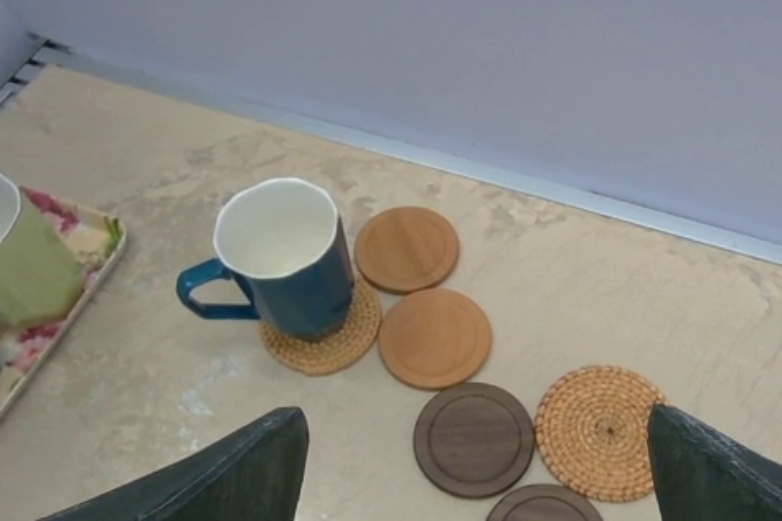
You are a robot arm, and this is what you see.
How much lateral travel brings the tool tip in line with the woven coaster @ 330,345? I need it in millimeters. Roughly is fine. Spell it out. One hundred twenty millimetres left.
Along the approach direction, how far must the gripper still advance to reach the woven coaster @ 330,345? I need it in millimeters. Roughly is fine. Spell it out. Two hundred forty-nine millimetres.
